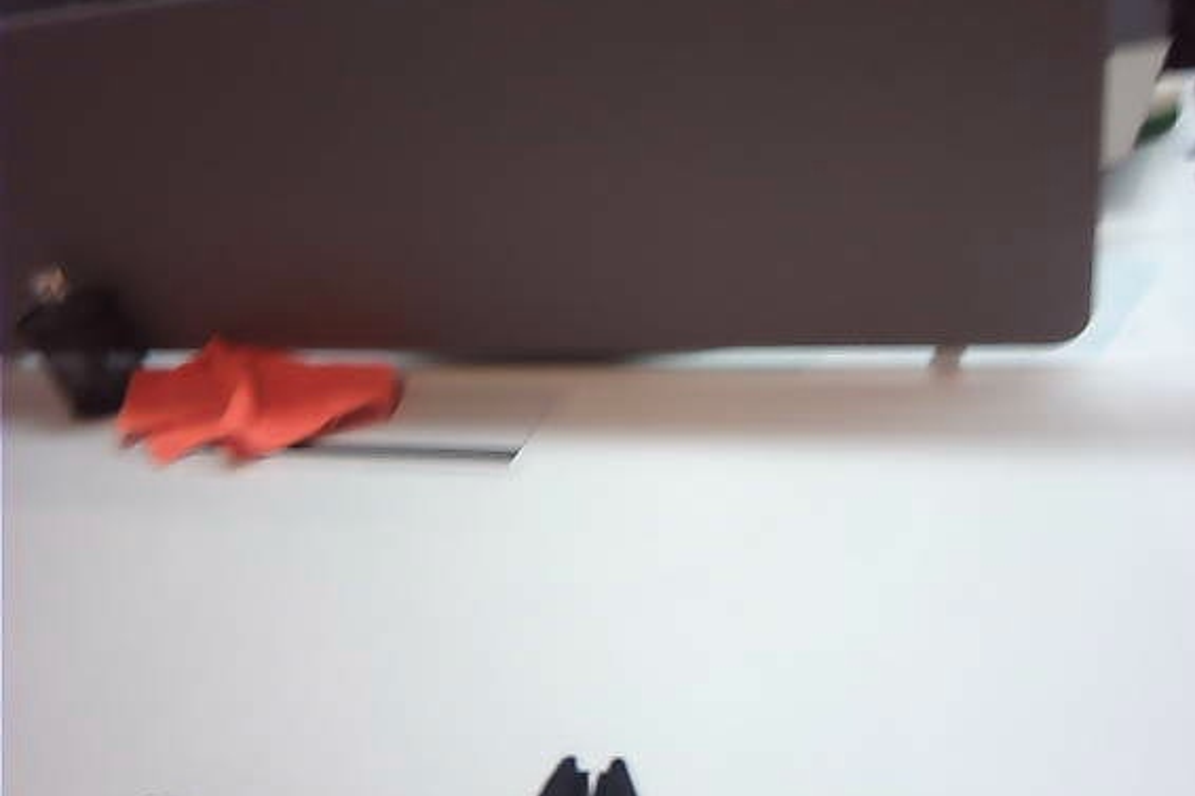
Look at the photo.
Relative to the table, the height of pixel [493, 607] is 0 mm.
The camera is 405 mm above the table.
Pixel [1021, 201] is 142 mm above the table.
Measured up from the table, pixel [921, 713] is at 0 mm.
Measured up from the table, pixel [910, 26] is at 260 mm.
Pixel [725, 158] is 186 mm above the table.
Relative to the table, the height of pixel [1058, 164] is 166 mm.
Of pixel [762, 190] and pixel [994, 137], pixel [762, 190] is lower.
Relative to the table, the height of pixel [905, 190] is 154 mm.
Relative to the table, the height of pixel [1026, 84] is 218 mm.
